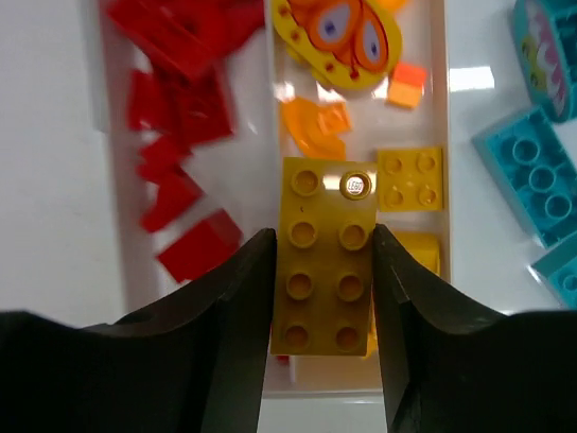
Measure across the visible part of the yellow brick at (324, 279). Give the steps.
Actual size ≈ 6.2 cm
Edge pixels: (320, 354), (333, 160)
Size in the image = √((333 − 320)² + (354 − 160)²) = 194 px
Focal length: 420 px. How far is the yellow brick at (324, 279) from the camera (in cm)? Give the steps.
Depth = focal length × actual size / size in the image = 420 × 6.2 / 194 = 13.4 cm
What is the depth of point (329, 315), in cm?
13.4
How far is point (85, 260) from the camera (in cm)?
24.9
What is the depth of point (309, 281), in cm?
13.4
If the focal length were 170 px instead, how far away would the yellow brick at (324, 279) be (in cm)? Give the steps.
Depth = focal length × actual size / size in the image = 170 × 6.2 / 194 = 5.4 cm
